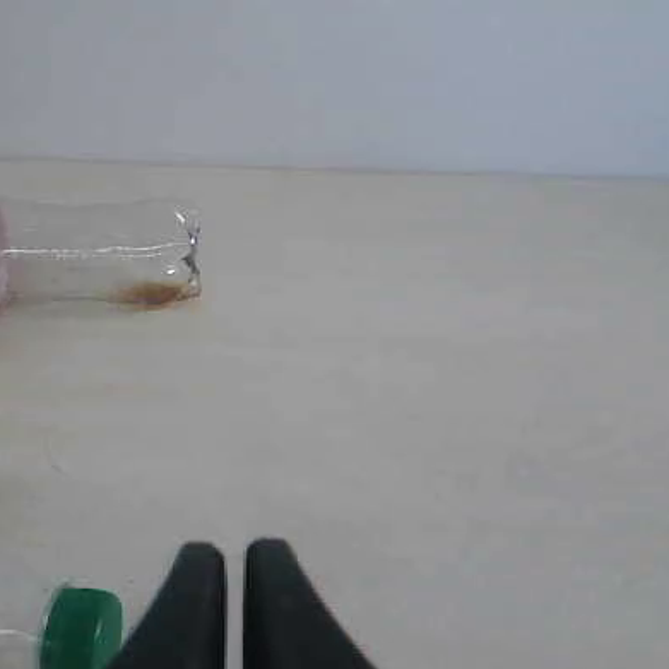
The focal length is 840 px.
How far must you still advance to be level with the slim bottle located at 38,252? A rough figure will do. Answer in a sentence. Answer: Along the gripper's pointing direction, the slim bottle located at 38,252 lies ahead of the fingertips by 0.39 metres.
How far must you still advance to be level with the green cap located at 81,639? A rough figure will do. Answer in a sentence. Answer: Along the gripper's pointing direction, the green cap located at 81,639 lies ahead of the fingertips by 0.12 metres.
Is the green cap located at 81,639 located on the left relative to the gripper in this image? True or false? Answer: True
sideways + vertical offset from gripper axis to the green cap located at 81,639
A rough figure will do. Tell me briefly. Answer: It's 0.05 metres to the left and 0.10 metres down.
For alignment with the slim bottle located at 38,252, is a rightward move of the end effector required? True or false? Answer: False
